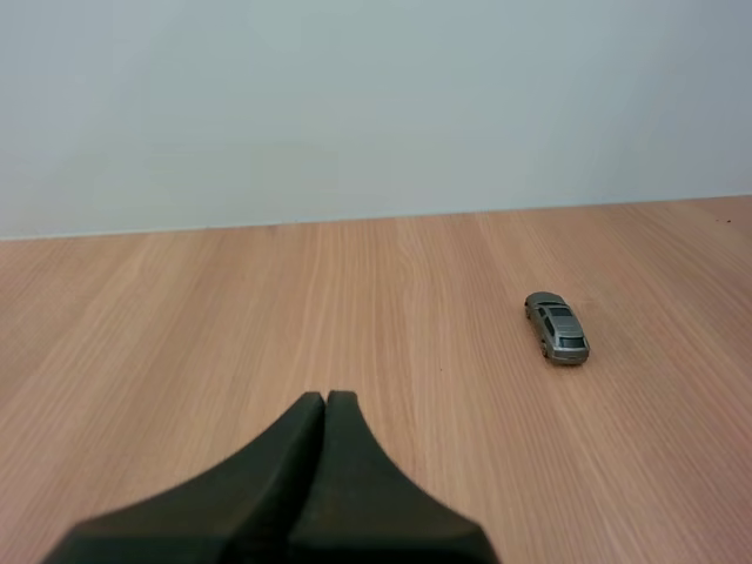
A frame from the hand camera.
Tell me if the small grey toy car at x=555, y=328 would slide into a 6 cm opening without touching the sides. (Y/N)
Answer: Y
